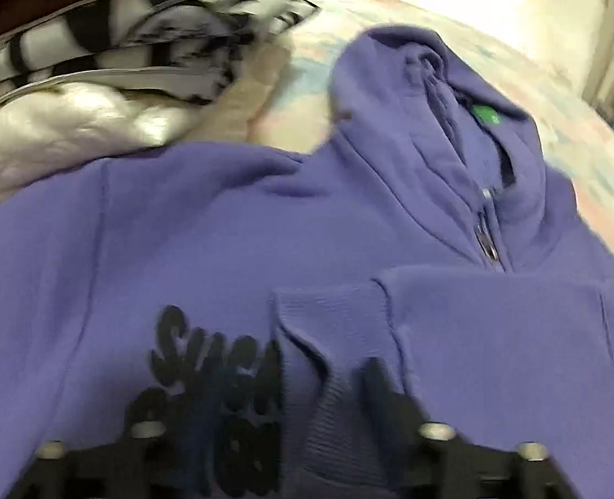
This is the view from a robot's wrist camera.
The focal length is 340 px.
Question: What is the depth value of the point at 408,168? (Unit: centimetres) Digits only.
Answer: 19.8

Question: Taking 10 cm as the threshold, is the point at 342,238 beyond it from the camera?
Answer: yes

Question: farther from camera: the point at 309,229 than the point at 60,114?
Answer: yes

